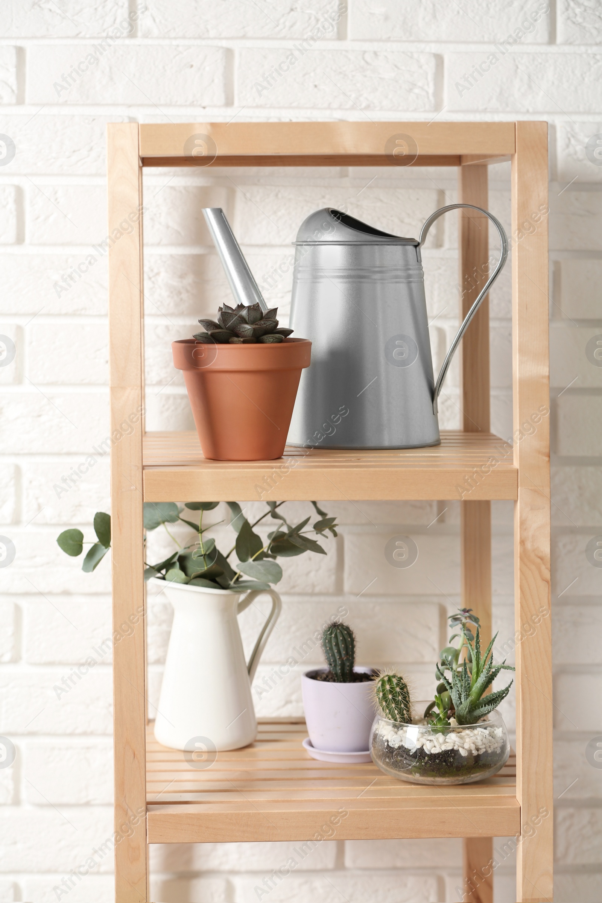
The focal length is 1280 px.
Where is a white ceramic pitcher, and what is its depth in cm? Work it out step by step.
Position in the image: (209, 670)
Edge pixels: (201, 750), (216, 590)
Apparent size = √((216 - 201)² + (750 - 590)²) = 161 px
Physical size ≈ 16.7 cm
Depth = focal length × physical size / apparent size = 1280 × 16.7 / 161 = 132.8 cm
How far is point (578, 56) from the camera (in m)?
1.453
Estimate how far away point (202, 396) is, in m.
1.191
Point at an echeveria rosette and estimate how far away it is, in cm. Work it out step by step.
Position in the image: (242, 327)
Edge pixels: (193, 335), (292, 330)
Apparent size = √((292 - 193)² + (335 - 330)²) = 99 px
Physical size ≈ 9.1 cm
Depth = focal length × physical size / apparent size = 1280 × 9.1 / 99 = 117.7 cm
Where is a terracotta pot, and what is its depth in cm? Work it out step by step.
Position in the image: (242, 395)
Edge pixels: (242, 346), (242, 459)
Apparent size = 459 - 346 = 113 px
Physical size ≈ 10.5 cm
Depth = focal length × physical size / apparent size = 1280 × 10.5 / 113 = 118.9 cm
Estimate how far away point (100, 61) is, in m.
1.437
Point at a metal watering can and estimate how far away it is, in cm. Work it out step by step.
Position in the image: (367, 334)
Edge pixels: (365, 448), (367, 226)
Apparent size = √((367 - 365)² + (448 - 226)²) = 222 px
Physical size ≈ 21.8 cm
Depth = focal length × physical size / apparent size = 1280 × 21.8 / 222 = 125.7 cm
